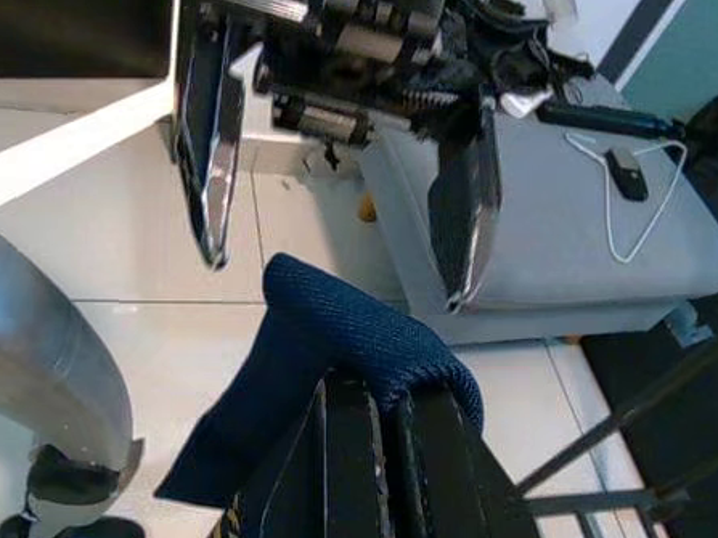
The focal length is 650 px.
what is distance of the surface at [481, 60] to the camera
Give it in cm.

105.9 centimeters

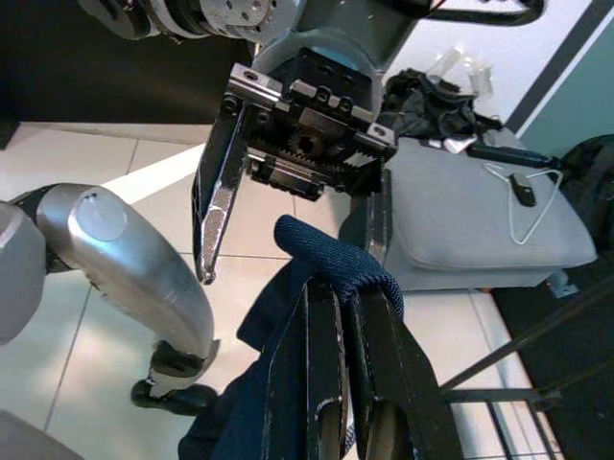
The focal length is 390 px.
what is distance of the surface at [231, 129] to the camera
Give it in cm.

14.9 centimeters

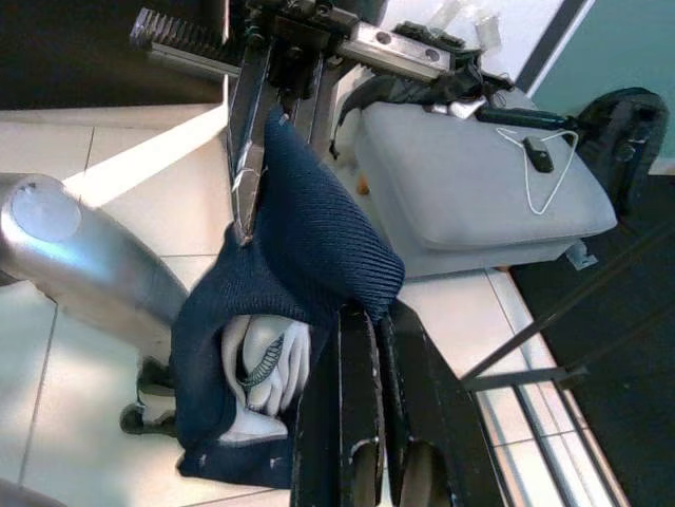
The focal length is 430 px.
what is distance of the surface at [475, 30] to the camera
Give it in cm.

98.2 centimeters

